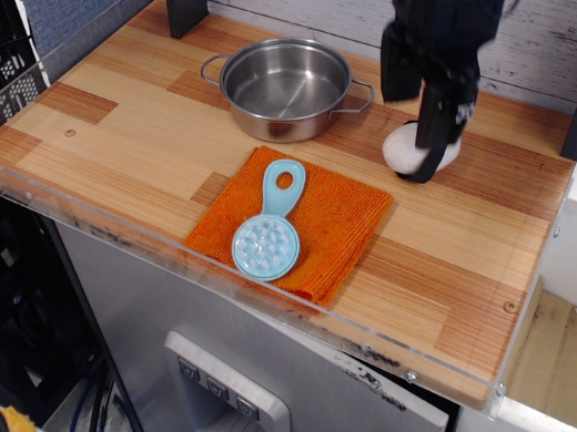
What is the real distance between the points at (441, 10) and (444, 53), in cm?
2.4
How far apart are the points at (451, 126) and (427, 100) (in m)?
0.030
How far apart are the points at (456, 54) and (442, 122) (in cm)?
4.4
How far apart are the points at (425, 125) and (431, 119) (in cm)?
1.0
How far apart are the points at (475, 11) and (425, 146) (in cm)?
8.5
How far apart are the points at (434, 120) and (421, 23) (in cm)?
5.7
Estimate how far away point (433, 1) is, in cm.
37.5
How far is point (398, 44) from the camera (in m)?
0.438
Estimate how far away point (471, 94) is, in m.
0.388
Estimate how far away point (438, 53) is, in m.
0.385
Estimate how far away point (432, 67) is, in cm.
40.8
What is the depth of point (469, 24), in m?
0.391
